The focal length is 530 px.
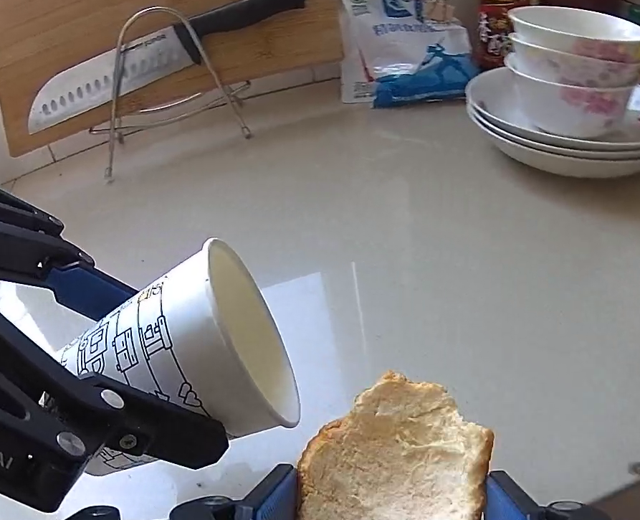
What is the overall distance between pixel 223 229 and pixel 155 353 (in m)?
0.239

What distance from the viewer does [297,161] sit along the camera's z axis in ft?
1.504

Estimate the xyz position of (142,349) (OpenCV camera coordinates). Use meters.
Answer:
(-0.056, 0.026, 0.159)

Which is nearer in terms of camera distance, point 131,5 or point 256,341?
point 256,341

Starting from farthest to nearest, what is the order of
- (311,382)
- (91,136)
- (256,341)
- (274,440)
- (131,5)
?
(91,136) → (131,5) → (311,382) → (274,440) → (256,341)

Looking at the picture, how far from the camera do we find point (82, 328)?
331 mm

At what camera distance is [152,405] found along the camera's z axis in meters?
0.141

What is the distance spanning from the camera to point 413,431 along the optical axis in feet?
0.455

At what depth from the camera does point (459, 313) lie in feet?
0.935

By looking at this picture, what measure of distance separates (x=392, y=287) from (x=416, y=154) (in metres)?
0.169

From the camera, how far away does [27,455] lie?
0.095 m

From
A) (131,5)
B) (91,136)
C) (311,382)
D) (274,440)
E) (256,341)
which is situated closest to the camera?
(256,341)

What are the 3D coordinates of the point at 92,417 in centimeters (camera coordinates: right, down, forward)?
(-5.8, 3.6, 12.1)

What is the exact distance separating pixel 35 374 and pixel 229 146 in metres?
0.417

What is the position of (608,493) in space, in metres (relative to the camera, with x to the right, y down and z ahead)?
(0.122, 0.096, 0.187)

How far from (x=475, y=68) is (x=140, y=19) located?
1.110ft

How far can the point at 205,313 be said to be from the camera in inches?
6.08

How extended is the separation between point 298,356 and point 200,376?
129 millimetres

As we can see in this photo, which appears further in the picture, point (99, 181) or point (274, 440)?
point (99, 181)

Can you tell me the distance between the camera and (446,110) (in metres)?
0.507

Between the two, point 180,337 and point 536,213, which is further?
point 536,213

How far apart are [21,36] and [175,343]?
48.0cm

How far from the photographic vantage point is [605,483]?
0.190 m
